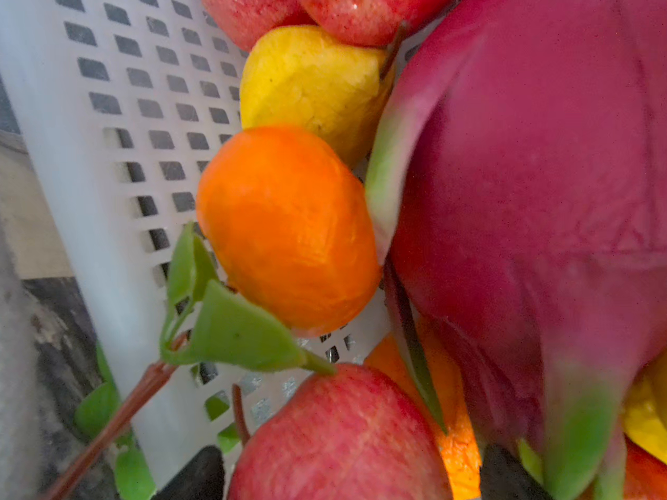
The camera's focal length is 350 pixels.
Please compute the straight-line distance between the spot at pixel (475,290) and the spot at pixel (633,291). In m, please.
Answer: ~0.029 m.
Which is nearer in depth, the spot at pixel (43,62) or the spot at pixel (545,362)?
Answer: The spot at pixel (545,362).
how much behind the spot at pixel (633,291) is the spot at pixel (18,57)
In m, please.
Answer: ~0.041 m.
How far back from the lens is the spot at pixel (475,290)? In m, please.
Answer: ~0.078 m.
How far apart, point to point, are the spot at pixel (463,121) and the spot at pixel (490,195)? In m, please.
Answer: ~0.015 m.
Please tell me the depth of the spot at pixel (463,121) as seen from the camera. In m, please.
Answer: ~0.073 m.
Distance from the spot at pixel (43,62) to the spot at pixel (545,362)? In m, please.
Answer: ~0.149 m.
